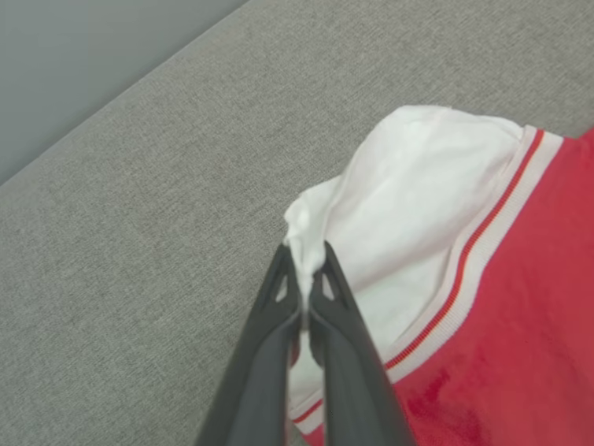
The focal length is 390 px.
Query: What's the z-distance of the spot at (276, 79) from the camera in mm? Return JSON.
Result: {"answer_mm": 219}
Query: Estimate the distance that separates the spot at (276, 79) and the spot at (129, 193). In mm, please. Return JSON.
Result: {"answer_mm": 104}
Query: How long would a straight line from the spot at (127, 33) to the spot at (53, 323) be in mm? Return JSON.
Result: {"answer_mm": 341}
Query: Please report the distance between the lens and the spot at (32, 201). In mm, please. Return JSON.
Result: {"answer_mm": 221}
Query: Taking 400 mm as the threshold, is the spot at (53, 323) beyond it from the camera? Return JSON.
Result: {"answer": false}
